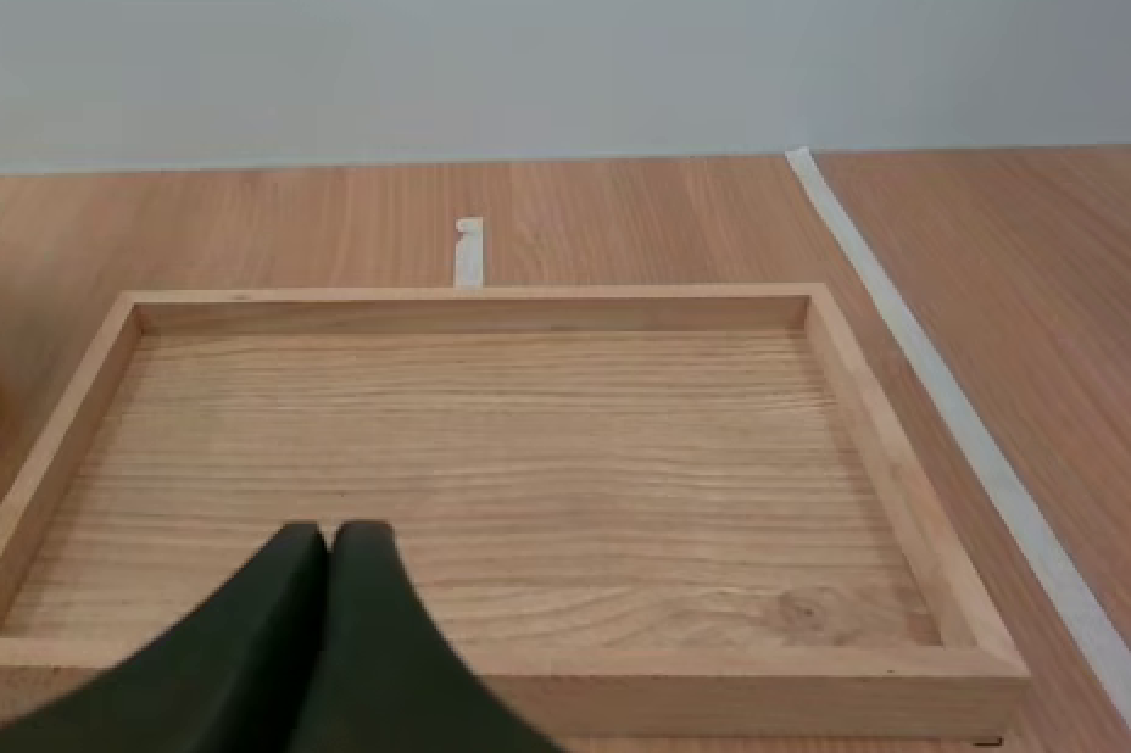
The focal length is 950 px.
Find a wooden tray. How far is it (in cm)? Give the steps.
Pixel: (659, 500)
Opposite edges: (5, 500), (941, 512)
Span in pixels = √((941 - 5)² + (512 - 500)²) = 936 px
True span ≈ 25.7 cm
Depth = focal length · true span / span in pixels = 950 · 25.7 / 936 = 26.1 cm
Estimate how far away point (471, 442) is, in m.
0.302
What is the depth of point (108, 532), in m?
0.277
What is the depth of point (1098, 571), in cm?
25.8
